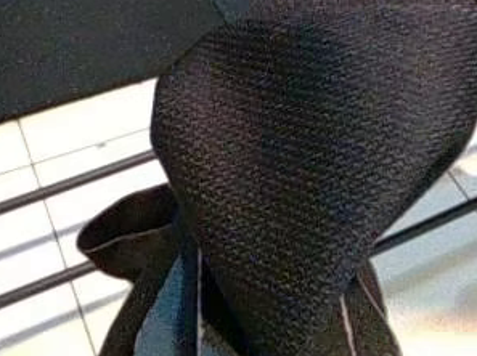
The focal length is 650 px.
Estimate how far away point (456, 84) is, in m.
0.078
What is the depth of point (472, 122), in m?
0.078
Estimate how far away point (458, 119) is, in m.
0.076
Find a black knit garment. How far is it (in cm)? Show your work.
Location: (317, 111)
Edges: (167, 74), (405, 210)
Size in pixels = √((405 - 167)² + (210 - 74)²) = 274 px
Actual size ≈ 3.1 cm
Depth = focal length · actual size / size in pixels = 650 · 3.1 / 274 = 7.4 cm
